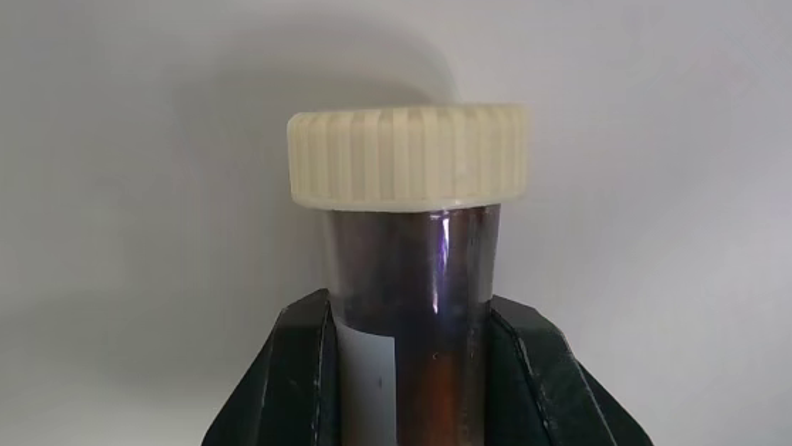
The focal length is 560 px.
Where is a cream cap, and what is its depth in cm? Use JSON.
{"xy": [409, 158], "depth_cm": 6.8}
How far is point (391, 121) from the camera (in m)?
0.07
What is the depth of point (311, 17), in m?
0.09
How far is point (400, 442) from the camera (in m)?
0.08
